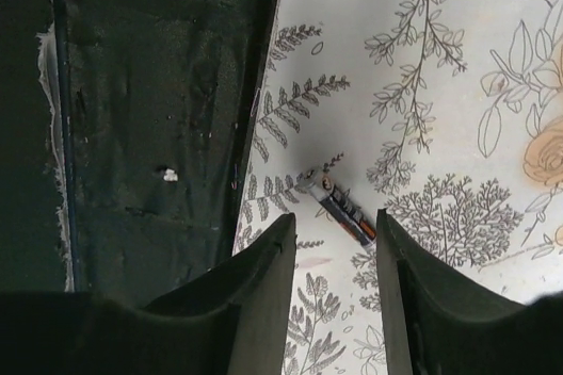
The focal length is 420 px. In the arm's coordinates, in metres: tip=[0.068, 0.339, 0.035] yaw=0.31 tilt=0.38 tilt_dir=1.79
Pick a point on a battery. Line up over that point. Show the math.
Battery: pixel (316, 181)
Spot straight below the gripper: (334, 194)
Offset right in the picture ≈ -0.008 m
Offset up in the picture ≈ 0.006 m
Picture right, in the arm's axes = (cos(yaw), sin(yaw)) = (cos(0.31), sin(0.31)) = (0.952, 0.305)
Picture up, in the arm's axes = (-sin(yaw), cos(yaw)) = (-0.305, 0.952)
Move = offset right × picture right + offset up × picture up = -0.008 × (0.952, 0.305) + 0.006 × (-0.305, 0.952) = (-0.009, 0.003) m
Target = tip + move = (0.068, 0.339) + (-0.009, 0.003) = (0.059, 0.342) m
Length of the move = √((-0.009)² + 0.003²) = 0.009 m
Lined up already (within 0.02 m)? 0.009 < 0.02, so yes
